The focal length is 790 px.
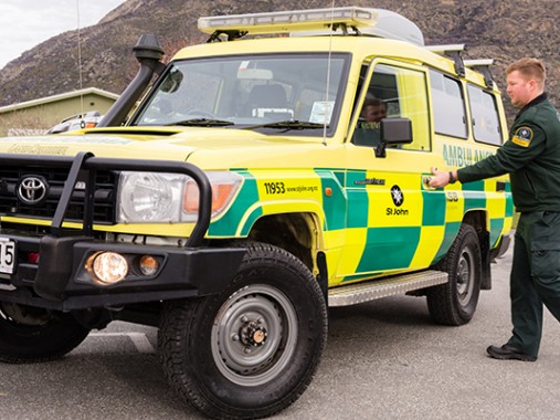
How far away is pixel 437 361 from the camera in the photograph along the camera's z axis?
18.1 ft

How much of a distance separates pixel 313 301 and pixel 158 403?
3.34 ft

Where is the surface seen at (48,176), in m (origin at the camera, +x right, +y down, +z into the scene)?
(-1.17, -0.17, 3.97)

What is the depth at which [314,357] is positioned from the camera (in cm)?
427

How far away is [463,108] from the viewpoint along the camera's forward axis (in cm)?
691

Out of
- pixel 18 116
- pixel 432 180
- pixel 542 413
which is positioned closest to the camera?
pixel 542 413

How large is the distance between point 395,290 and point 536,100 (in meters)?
1.68

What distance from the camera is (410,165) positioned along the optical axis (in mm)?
5484

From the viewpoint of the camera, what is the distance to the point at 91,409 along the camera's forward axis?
417 cm

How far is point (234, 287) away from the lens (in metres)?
3.92

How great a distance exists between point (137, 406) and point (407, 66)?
10.1ft

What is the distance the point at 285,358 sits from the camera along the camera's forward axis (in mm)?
4235

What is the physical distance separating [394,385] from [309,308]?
101 cm

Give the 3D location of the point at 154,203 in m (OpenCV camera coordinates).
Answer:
(-0.60, -0.03, 3.77)

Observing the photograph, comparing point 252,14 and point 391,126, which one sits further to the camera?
point 252,14

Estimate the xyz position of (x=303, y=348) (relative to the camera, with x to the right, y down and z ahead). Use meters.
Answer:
(0.12, 0.74, 4.24)

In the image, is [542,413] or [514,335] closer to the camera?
[542,413]

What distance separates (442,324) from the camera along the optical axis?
22.5ft

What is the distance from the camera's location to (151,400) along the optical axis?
4371 mm

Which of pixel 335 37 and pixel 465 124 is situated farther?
pixel 465 124

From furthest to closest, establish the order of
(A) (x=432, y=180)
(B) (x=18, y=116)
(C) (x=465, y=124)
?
(B) (x=18, y=116)
(C) (x=465, y=124)
(A) (x=432, y=180)

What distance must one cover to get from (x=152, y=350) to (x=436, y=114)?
2800mm

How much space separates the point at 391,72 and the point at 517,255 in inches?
63.6
